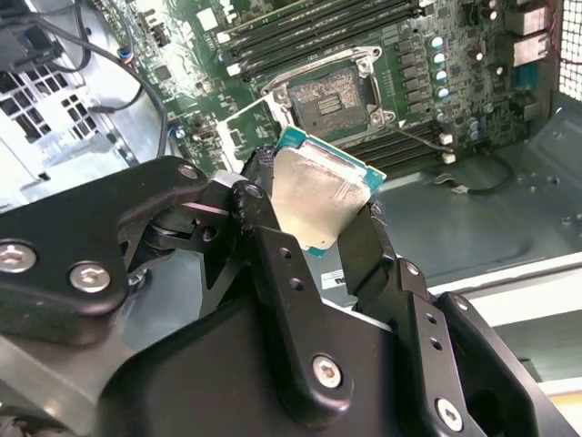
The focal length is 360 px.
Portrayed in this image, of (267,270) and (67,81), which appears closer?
(267,270)

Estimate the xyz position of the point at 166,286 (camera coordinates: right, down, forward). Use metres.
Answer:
(-0.118, 0.067, 0.346)

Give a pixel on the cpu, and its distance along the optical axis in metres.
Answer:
(314,197), 0.147 metres

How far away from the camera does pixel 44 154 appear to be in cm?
26.2

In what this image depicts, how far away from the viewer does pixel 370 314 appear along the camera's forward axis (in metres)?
0.11

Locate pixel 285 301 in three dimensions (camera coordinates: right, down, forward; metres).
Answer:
(-0.001, 0.017, 0.072)

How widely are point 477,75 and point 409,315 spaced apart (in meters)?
0.28

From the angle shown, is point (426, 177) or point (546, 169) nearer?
point (546, 169)

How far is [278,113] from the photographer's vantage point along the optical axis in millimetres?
304

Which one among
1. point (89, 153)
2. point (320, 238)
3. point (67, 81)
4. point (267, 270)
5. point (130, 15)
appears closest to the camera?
point (267, 270)

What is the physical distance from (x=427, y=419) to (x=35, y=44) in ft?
0.95

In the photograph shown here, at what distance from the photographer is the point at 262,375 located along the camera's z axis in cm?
6.3

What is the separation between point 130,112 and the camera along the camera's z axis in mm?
329

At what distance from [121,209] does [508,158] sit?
33.0 cm

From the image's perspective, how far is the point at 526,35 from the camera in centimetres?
25.1

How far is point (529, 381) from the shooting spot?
88mm

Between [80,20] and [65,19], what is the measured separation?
11mm

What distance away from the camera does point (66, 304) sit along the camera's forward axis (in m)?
0.06
